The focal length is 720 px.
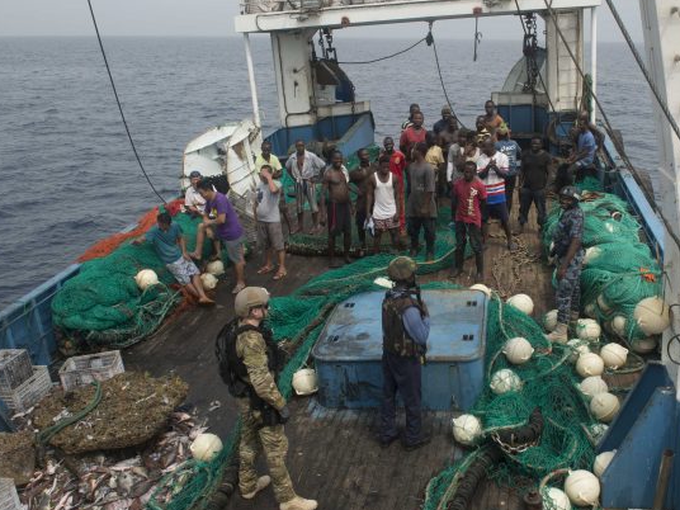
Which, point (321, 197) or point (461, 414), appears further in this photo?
point (321, 197)

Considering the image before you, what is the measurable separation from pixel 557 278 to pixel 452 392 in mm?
2043

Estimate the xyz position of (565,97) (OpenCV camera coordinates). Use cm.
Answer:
(438, -307, 1370)

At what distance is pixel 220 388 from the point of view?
7.24 metres

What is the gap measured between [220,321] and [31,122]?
137ft

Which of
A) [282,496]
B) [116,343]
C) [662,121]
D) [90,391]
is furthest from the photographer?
[116,343]

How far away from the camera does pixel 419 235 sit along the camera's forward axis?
10.1m

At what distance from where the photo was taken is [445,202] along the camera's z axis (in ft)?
37.4

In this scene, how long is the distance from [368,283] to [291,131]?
724cm

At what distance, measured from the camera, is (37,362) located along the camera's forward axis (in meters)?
8.18

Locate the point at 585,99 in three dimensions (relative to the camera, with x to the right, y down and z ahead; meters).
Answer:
(4.53, -2.87, 12.99)

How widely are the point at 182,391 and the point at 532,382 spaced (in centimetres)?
309

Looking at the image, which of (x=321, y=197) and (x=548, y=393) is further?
(x=321, y=197)

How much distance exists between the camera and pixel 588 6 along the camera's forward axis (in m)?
11.7

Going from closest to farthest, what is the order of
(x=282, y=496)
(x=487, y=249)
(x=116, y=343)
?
(x=282, y=496) → (x=116, y=343) → (x=487, y=249)

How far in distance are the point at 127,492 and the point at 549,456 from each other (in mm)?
3274

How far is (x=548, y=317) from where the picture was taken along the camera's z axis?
295 inches

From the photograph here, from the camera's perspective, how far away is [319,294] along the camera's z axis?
342 inches

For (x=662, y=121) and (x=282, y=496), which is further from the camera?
(x=282, y=496)

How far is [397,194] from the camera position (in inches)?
376

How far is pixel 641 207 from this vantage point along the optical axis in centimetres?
1003

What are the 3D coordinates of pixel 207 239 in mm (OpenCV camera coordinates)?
(-1790, -215, 9941)

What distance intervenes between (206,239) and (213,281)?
753 mm
